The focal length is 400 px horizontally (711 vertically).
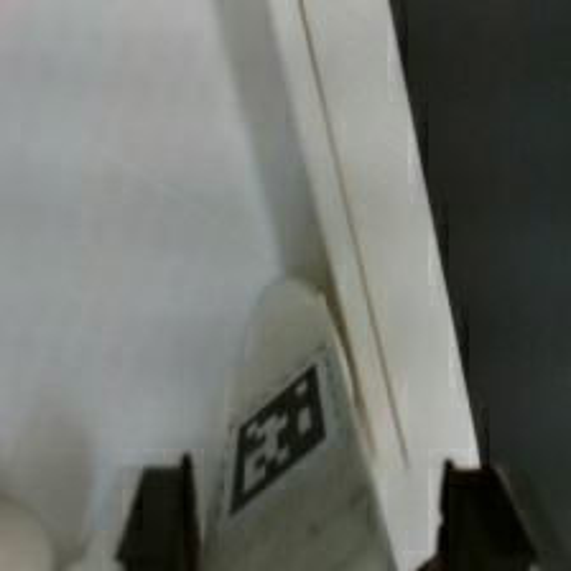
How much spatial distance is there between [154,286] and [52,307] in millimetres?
35

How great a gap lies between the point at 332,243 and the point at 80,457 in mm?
103

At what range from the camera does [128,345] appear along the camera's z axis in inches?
5.59

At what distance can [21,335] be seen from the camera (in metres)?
0.139

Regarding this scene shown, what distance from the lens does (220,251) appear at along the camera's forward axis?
0.139 m

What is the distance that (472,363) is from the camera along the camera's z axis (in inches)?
6.07

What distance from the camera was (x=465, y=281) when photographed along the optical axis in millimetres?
149

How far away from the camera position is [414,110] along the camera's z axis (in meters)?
0.140

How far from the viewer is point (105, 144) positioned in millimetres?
132

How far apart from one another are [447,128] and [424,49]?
0.058ft

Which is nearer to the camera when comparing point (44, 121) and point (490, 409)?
point (44, 121)

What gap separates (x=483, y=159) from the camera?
0.471ft

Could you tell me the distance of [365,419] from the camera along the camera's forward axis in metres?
0.124

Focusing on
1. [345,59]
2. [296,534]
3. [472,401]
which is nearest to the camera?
[296,534]

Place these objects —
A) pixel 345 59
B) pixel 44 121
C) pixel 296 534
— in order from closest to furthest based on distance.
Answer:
pixel 296 534 < pixel 345 59 < pixel 44 121

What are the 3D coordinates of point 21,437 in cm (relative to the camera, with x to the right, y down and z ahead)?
(-9.6, 3.2, 14.5)

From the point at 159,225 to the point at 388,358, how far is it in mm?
79

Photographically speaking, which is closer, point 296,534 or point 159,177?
point 296,534

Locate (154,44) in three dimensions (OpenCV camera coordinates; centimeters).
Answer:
(-4.3, -4.2, 12.9)

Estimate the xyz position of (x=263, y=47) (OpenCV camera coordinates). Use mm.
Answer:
(-8, -43, 131)

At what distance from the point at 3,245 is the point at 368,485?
0.432 feet

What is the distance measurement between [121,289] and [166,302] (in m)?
0.016
